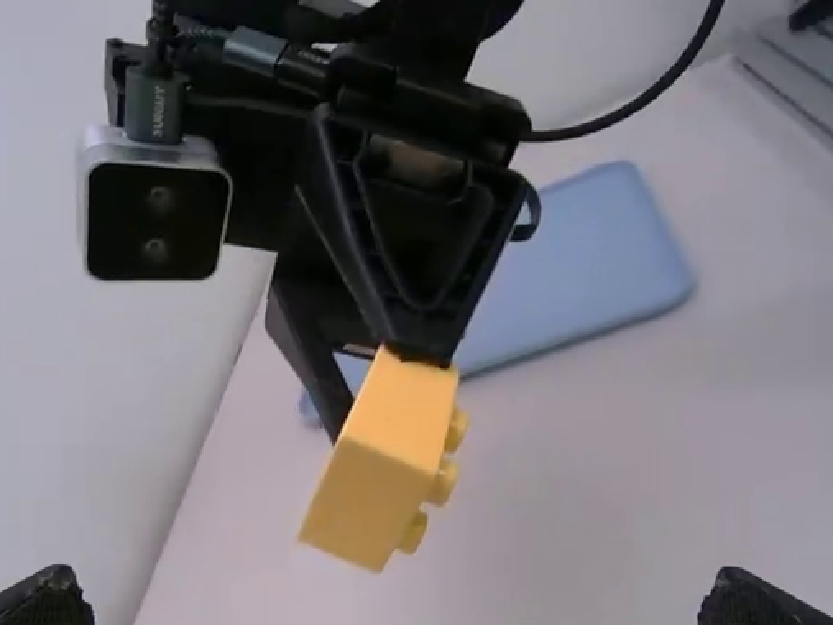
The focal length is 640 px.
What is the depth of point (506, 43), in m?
0.787
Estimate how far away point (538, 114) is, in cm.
84.3
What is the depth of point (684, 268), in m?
0.530
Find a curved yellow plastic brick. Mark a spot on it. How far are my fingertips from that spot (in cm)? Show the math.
Where the fingertips would meet: pixel (391, 604), depth ≈ 9.5 cm
Curved yellow plastic brick: pixel (391, 467), depth ≈ 11.4 cm
Ahead = object depth − fingertip depth = 11.4 − 9.5 = 1.9 cm
Right of the fingertips ≈ 0.0 cm
Down from the fingertips ≈ -1.7 cm
Distance = √(ahead² + right² + down²) = √(1.9² + 0.0² + (-1.7)²) = 2.5 cm
